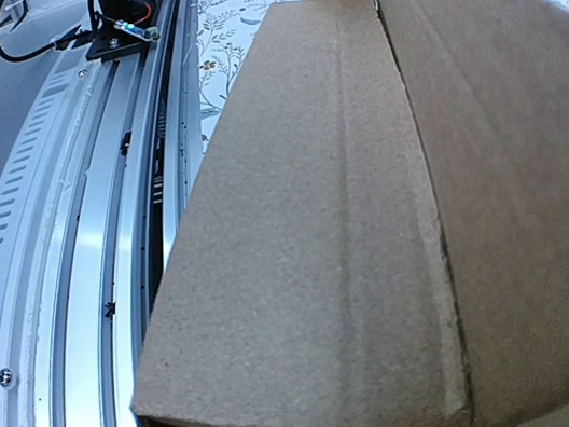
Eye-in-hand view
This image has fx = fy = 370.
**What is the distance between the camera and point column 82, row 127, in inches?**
10.0in

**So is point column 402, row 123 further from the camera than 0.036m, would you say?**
yes

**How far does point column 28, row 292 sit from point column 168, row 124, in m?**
0.151m

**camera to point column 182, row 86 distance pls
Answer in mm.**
282mm

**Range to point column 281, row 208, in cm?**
6.9cm

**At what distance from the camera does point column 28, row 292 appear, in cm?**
17.1cm

